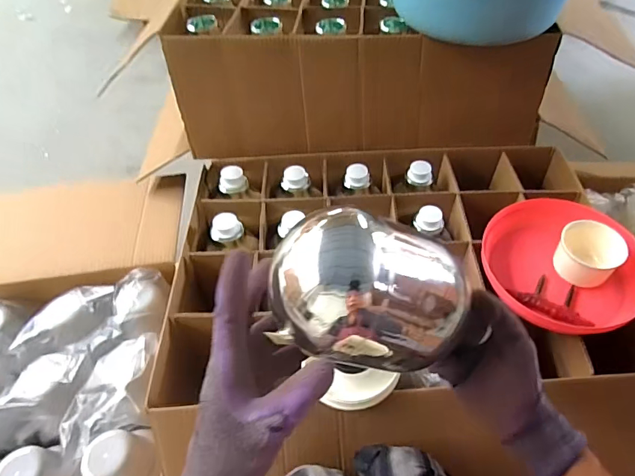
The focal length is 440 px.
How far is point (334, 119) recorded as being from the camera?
2.692ft

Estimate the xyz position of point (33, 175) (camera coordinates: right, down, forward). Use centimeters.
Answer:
(-95.9, -21.4, 160.3)

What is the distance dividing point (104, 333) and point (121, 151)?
3.331 feet

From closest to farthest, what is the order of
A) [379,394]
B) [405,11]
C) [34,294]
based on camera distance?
[379,394], [405,11], [34,294]

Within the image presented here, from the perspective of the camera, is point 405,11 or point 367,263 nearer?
point 367,263

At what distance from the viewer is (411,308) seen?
0.943ft

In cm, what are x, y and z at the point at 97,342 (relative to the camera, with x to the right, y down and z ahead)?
(-38.5, 18.5, 82.0)

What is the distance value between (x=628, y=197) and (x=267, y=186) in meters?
0.82

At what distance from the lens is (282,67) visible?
30.66 inches

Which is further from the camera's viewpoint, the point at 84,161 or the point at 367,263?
the point at 84,161

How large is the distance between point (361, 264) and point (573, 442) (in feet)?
0.73

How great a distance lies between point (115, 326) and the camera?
2.711 feet

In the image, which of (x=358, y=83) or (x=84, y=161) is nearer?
(x=358, y=83)

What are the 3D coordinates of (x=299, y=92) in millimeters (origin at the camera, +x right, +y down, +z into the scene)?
(-29, -266, 806)

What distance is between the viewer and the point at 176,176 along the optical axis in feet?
3.58

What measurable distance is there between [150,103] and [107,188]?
0.62 meters

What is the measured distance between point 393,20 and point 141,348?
2.330 ft

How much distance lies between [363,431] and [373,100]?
0.56 m

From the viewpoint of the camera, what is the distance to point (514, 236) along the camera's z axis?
66.5 centimetres

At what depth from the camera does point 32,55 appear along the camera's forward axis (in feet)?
6.34

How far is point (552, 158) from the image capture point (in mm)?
844

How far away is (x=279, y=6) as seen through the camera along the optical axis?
0.87m

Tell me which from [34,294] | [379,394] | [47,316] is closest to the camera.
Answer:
[379,394]
